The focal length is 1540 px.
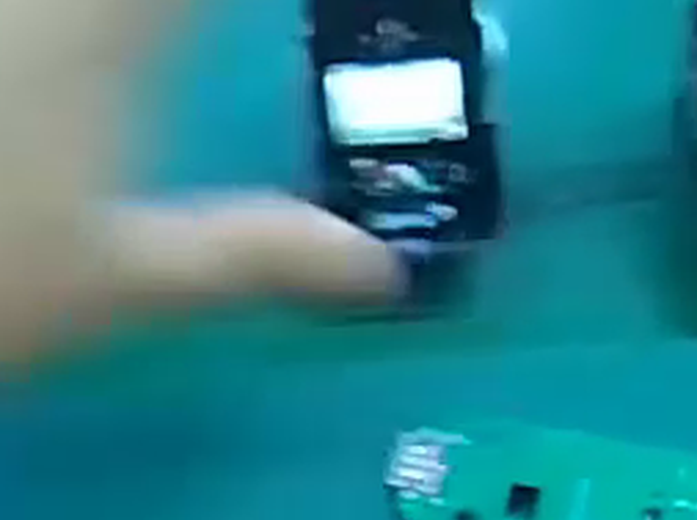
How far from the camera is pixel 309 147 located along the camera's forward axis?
1.141 ft

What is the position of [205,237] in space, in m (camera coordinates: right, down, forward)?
(-0.027, -0.004, 0.286)

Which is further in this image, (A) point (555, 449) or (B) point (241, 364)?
(B) point (241, 364)

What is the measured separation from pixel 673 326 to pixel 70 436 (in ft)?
0.487

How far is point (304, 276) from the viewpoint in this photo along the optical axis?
0.293m

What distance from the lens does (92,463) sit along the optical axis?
367 millimetres

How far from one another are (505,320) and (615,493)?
8.3 cm

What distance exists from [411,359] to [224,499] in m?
0.059

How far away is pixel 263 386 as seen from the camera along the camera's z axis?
0.381 meters

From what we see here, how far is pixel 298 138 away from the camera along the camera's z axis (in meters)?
0.346

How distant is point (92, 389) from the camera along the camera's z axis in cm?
37.1

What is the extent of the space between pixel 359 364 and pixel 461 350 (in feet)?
0.084

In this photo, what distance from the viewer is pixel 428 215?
1.163 ft

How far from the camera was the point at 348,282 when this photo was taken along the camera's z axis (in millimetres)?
295

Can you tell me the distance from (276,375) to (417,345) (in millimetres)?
36

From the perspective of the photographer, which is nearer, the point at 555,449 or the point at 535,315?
the point at 555,449

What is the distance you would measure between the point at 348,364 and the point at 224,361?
31 mm

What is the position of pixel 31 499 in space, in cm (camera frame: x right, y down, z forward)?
(-7.5, 5.7, 36.1)

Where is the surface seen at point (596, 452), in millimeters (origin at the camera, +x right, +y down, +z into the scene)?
(51, 39, 316)

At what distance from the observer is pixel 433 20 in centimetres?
35.8
